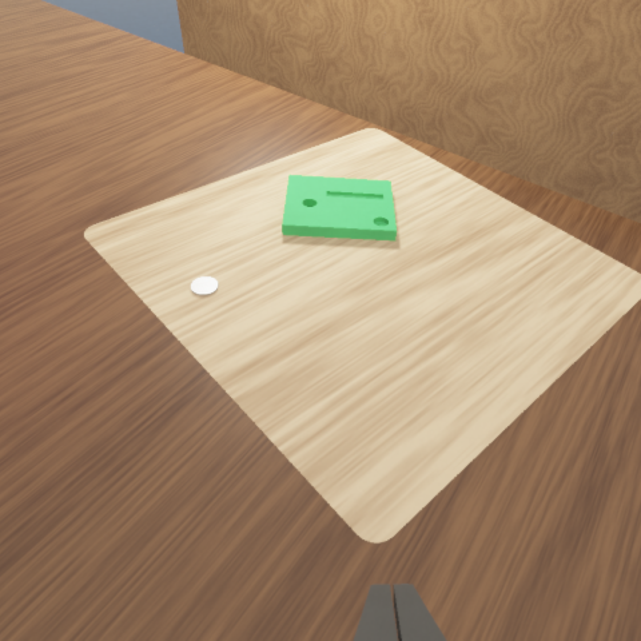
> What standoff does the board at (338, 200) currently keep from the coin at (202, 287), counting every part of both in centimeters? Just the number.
8.2
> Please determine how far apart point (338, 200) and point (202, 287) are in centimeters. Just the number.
16.1
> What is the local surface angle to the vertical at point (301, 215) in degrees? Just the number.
90
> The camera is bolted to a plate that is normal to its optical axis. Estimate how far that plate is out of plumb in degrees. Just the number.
45
